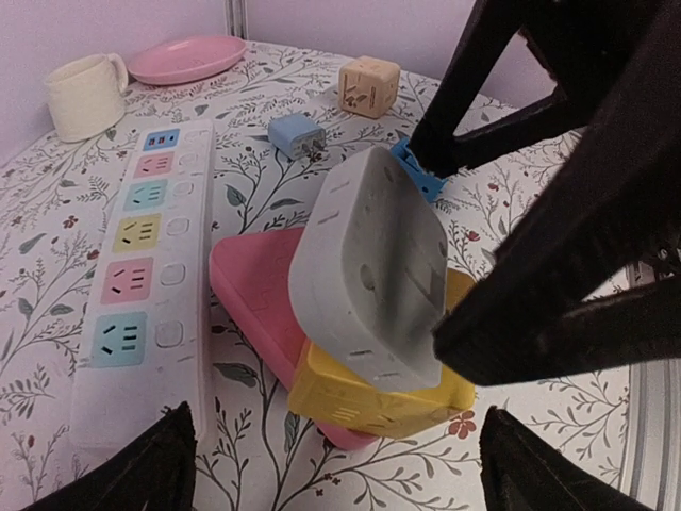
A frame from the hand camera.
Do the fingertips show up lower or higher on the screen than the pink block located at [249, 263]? The fingertips are lower in the image.
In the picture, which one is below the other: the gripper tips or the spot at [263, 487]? The spot at [263, 487] appears below the gripper tips in the picture.
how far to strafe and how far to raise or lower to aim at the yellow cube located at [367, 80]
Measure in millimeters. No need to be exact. 32 mm to the right and 97 mm up, roughly.
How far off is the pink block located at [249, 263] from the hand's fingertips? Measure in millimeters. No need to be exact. Close to 118 mm.
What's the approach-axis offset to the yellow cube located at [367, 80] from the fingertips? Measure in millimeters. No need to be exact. 350 mm or so.
